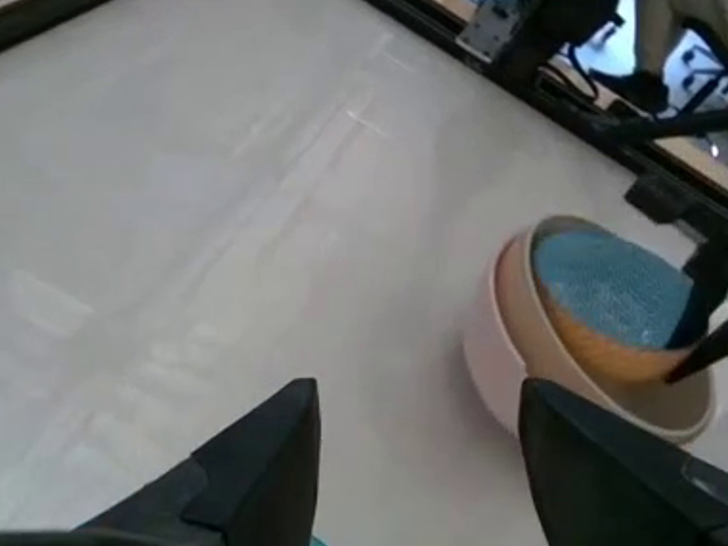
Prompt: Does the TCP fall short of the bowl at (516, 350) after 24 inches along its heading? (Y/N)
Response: N.

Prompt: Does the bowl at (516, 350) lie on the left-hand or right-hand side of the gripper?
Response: right

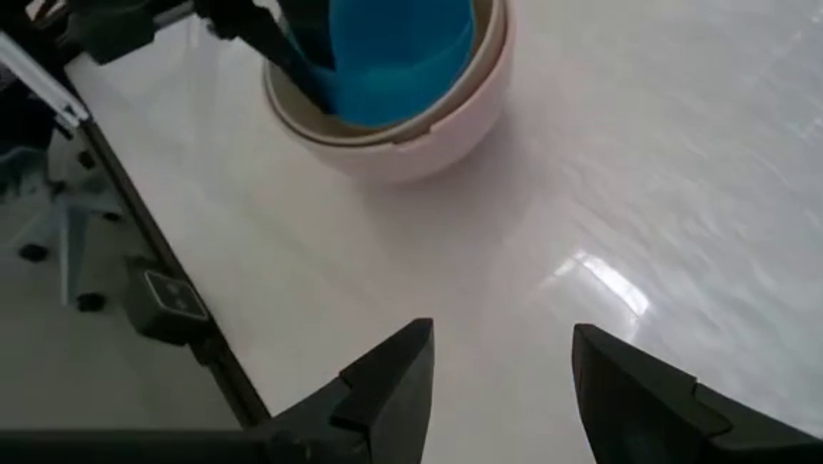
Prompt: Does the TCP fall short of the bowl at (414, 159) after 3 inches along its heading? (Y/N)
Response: Y.

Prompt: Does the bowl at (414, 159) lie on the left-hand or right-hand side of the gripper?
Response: left

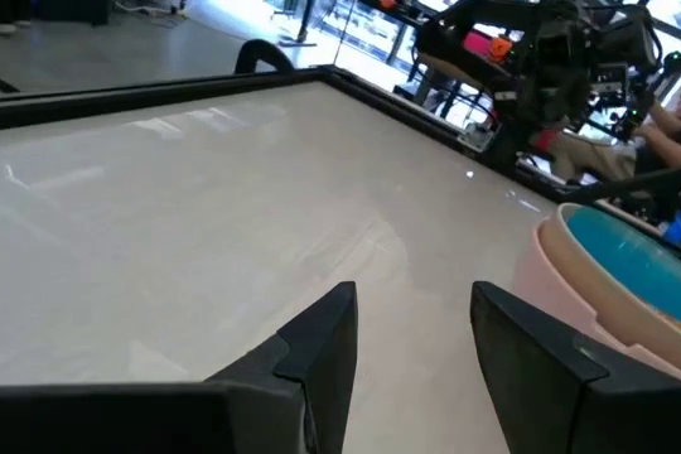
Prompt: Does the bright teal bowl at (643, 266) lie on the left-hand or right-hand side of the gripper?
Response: right

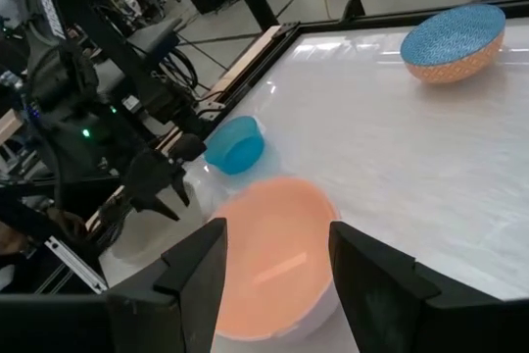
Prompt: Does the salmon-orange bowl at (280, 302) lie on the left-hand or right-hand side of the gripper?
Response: right

